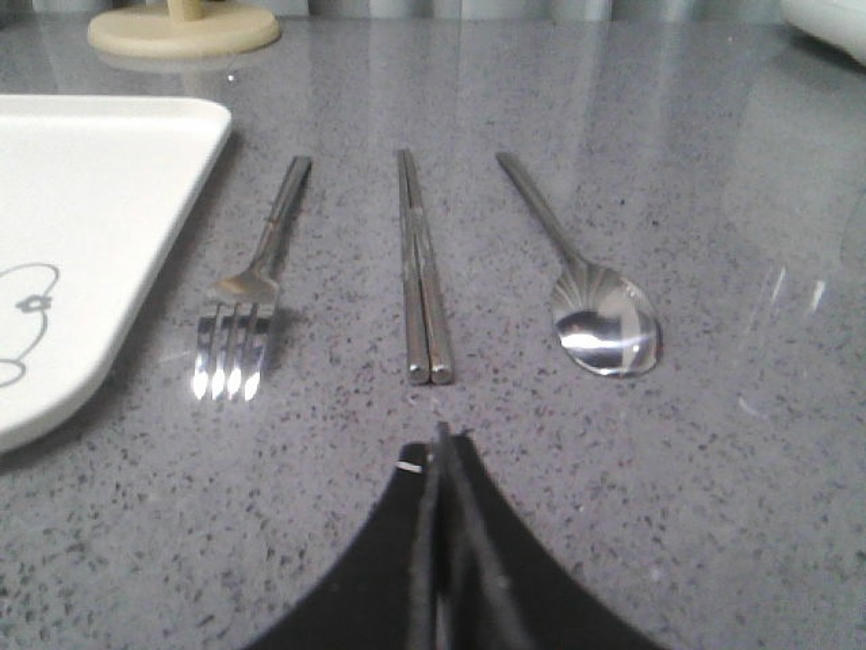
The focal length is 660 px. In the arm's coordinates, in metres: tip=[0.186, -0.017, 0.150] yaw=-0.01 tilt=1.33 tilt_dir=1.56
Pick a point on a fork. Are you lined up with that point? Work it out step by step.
Fork: at (251, 293)
Going straight down, the gripper lands at: (448, 641)
Offset right in the picture ≈ -0.063 m
Offset up in the picture ≈ 0.108 m
Picture right, in the arm's axes = (cos(yaw), sin(yaw)) = (cos(-0.01), sin(-0.01)) = (1.000, -0.010)
Picture up, in the arm's axes = (-sin(yaw), cos(yaw)) = (0.010, 1.000)
Move = offset right × picture right + offset up × picture up = -0.063 × (1.000, -0.010) + 0.108 × (0.010, 1.000) = (-0.062, 0.109) m
Goal = tip + move = (0.186, -0.017) + (-0.062, 0.109) = (0.124, 0.092) m
Distance to move = √((-0.062)² + 0.109²) = 0.125 m
Lined up (within 0.02 m)? 0.125 ≥ 0.02, so no
